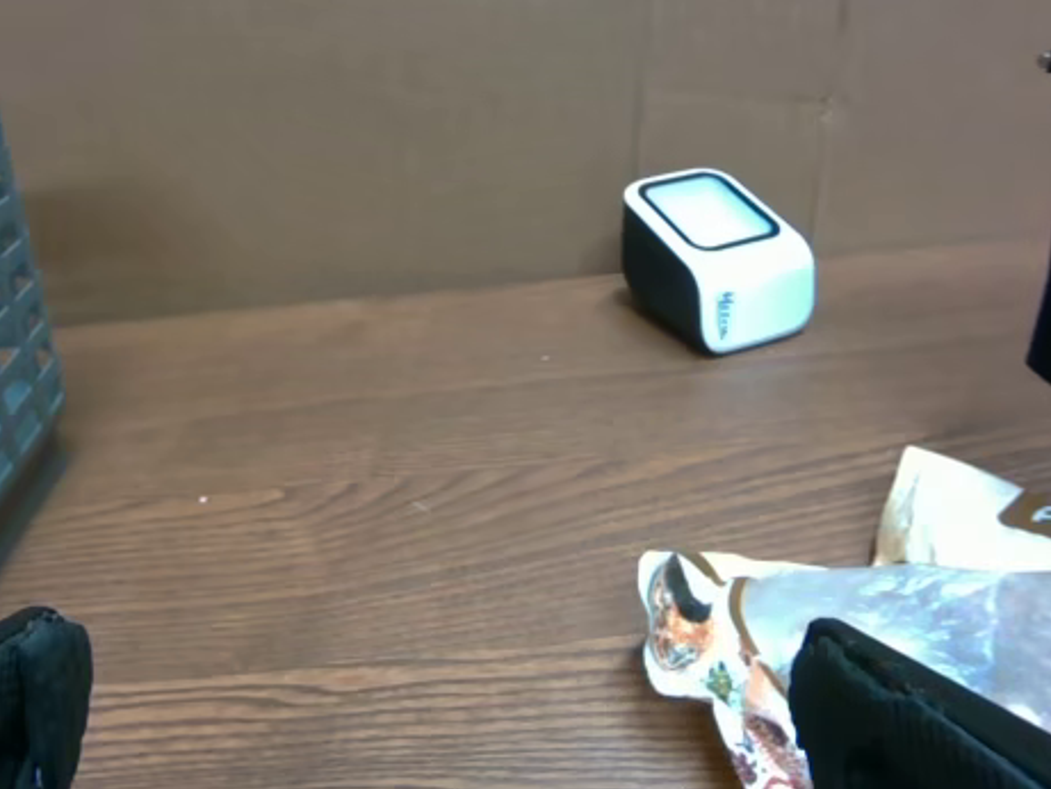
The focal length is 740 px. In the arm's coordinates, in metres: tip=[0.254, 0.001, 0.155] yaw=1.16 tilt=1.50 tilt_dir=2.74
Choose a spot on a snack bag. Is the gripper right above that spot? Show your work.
Snack bag: pixel (1020, 612)
Going straight down, the gripper lands: below the picture
Error right in the picture: about 0.186 m
Error up in the picture: about 0.111 m
Picture right, in the arm's axes = (cos(yaw), sin(yaw)) = (cos(1.16), sin(1.16)) = (0.399, 0.917)
Picture up, in the arm's axes = (-sin(yaw), cos(yaw)) = (-0.917, 0.399)
Move = error right * picture right + error up * picture up = 0.186 * (0.399, 0.917) + 0.111 * (-0.917, 0.399) = (-0.028, 0.215) m
New position = tip + move = (0.254, 0.001) + (-0.028, 0.215) = (0.226, 0.216) m
Distance to move = sqrt((-0.028)^2 + 0.215^2) = 0.217 m
Lined up (within 0.02 m)? 0.217 >= 0.02, so no
